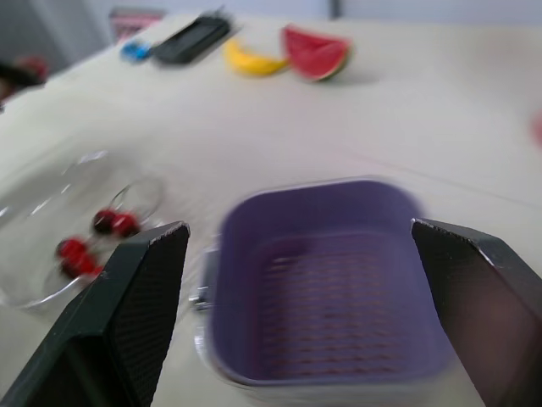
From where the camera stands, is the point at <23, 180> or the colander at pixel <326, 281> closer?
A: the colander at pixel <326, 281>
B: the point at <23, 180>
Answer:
A
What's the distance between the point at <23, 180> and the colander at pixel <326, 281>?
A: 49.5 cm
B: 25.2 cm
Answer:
A
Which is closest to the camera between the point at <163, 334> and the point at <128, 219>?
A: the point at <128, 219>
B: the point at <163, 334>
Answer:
B
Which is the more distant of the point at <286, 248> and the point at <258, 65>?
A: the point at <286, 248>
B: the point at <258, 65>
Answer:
B
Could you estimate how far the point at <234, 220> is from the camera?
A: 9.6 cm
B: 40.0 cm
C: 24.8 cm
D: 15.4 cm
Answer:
C
